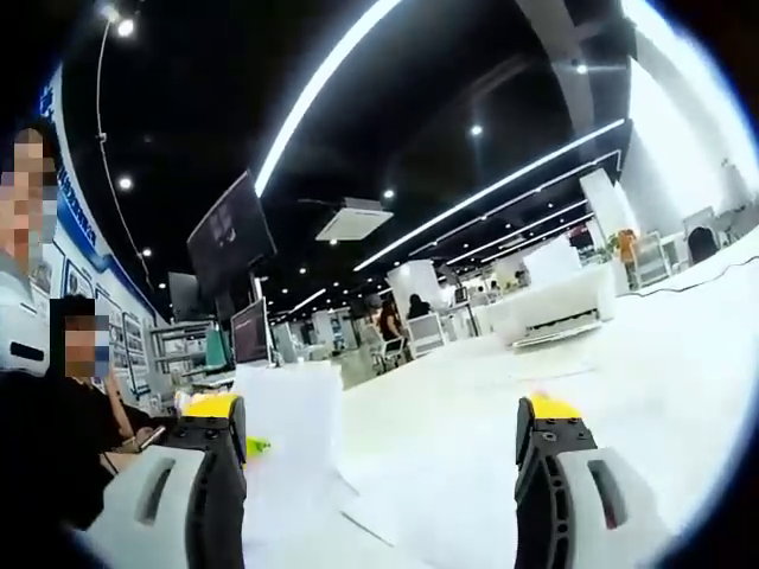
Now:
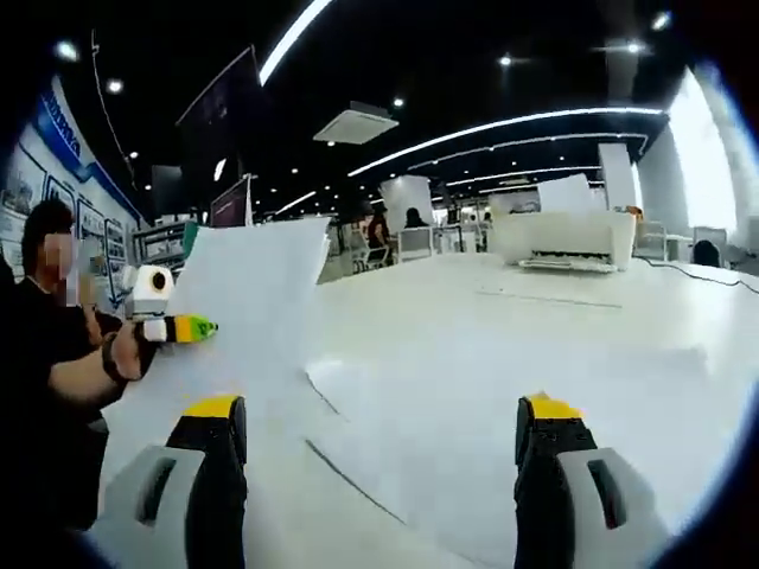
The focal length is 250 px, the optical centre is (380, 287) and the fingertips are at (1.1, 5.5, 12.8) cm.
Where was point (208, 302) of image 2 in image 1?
[257, 425]
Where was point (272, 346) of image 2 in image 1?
[312, 456]
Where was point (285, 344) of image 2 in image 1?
[322, 453]
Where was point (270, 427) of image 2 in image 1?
[312, 516]
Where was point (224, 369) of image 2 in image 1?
[276, 478]
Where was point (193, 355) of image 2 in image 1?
[252, 463]
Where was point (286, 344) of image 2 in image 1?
[323, 453]
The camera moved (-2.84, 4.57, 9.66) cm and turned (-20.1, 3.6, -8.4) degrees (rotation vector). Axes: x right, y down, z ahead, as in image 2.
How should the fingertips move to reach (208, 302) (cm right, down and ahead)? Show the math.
In image 1: (257, 425)
Lens distortion: too large to triangulate
Depth ≈ 22.6 cm
Right of the camera ≈ -18.8 cm
Down from the camera ≈ 1.7 cm
Offset = (right, down, depth) − fingertips = (-18.8, 1.7, 22.6) − (1.1, 5.5, 12.8) = (-19.9, -3.8, 9.8) cm
If I closed now, would that point be between the fingertips? no
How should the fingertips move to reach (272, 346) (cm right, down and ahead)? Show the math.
In image 1: (312, 456)
Lens distortion: too large to triangulate
Depth ≈ 20.5 cm
Right of the camera ≈ -9.7 cm
Down from the camera ≈ 5.3 cm
Offset = (right, down, depth) − fingertips = (-9.7, 5.3, 20.5) − (1.1, 5.5, 12.8) = (-10.8, -0.2, 7.7) cm
If I closed now, would that point be between the fingertips? no
